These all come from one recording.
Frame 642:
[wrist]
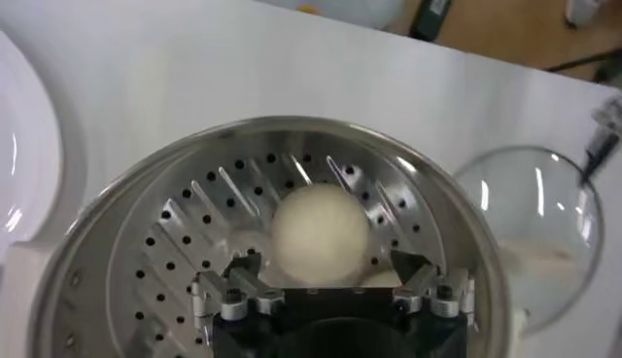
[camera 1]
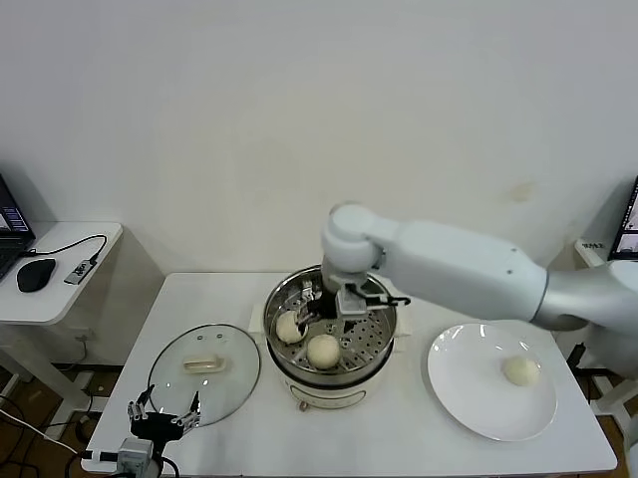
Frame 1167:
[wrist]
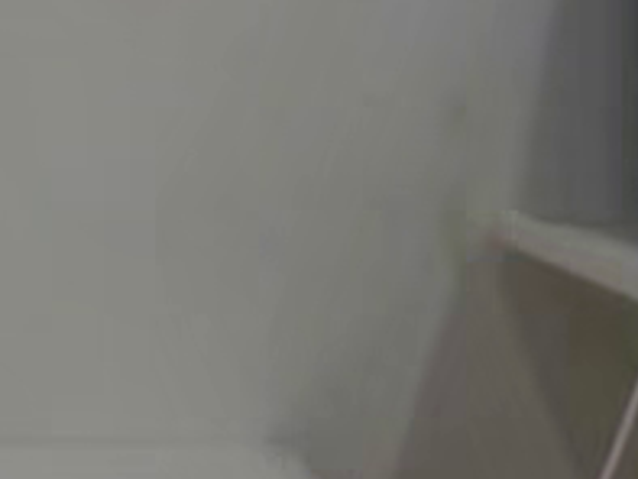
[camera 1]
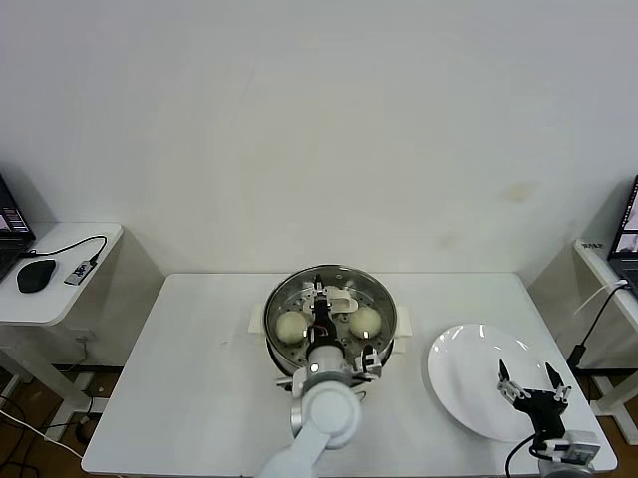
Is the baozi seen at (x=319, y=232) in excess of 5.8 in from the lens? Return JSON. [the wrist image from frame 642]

{"value": true}

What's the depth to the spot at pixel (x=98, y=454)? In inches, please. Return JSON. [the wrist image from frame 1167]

{"value_in": 24.9}

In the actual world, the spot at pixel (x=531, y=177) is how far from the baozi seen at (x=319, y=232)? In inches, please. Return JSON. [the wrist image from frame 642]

{"value_in": 15.1}

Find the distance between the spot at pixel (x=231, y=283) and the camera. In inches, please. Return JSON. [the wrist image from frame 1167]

{"value_in": 26.2}

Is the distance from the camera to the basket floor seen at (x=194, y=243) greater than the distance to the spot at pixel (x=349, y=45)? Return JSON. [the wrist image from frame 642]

{"value": false}

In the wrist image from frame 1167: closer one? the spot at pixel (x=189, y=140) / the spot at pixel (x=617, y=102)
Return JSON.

{"value": "spot at pixel (x=189, y=140)"}

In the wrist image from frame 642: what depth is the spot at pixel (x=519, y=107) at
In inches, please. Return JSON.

{"value_in": 17.0}

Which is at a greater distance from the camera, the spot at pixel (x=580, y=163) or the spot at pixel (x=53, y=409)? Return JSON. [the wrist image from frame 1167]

{"value": "spot at pixel (x=580, y=163)"}

